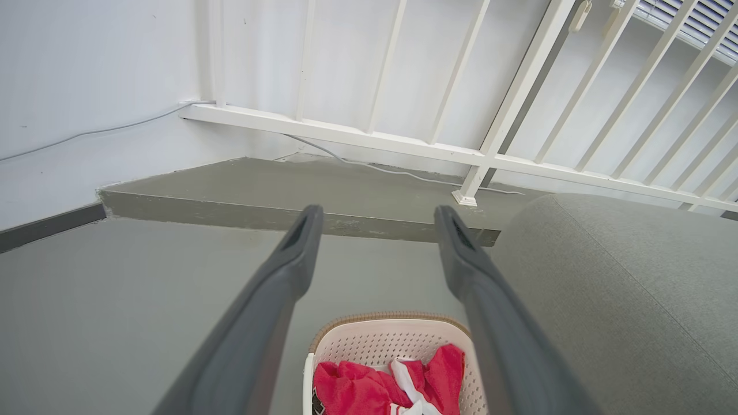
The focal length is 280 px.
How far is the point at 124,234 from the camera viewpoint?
63.0cm

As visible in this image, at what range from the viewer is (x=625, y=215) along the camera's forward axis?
53.2 cm

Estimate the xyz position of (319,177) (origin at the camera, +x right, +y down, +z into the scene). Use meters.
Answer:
(-0.152, -0.067, 0.886)

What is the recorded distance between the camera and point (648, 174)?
108.9 cm

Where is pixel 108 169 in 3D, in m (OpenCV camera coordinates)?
(-0.580, -0.067, 0.609)

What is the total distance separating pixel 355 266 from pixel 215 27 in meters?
0.628

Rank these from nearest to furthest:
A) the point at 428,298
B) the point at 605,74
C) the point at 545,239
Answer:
1. the point at 545,239
2. the point at 428,298
3. the point at 605,74

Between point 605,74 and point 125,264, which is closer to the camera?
point 125,264

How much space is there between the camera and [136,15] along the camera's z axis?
50.7cm

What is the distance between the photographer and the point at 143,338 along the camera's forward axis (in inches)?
18.59

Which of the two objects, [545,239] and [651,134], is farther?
[651,134]

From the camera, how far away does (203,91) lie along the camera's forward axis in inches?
26.74

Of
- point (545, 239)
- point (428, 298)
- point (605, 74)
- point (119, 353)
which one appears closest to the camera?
point (119, 353)

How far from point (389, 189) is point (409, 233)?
0.174 meters

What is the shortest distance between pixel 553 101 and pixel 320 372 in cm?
110.8

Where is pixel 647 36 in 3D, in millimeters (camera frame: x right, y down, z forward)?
(839, -492, 798)

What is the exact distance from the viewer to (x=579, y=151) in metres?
1.007

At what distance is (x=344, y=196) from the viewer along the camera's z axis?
83.6 cm

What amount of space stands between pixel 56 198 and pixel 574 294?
1.019 meters

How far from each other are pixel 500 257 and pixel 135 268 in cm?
80.0

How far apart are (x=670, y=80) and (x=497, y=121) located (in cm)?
64.6

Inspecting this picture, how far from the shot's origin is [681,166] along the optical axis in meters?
1.075

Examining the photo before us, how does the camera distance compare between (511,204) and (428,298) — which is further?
(511,204)
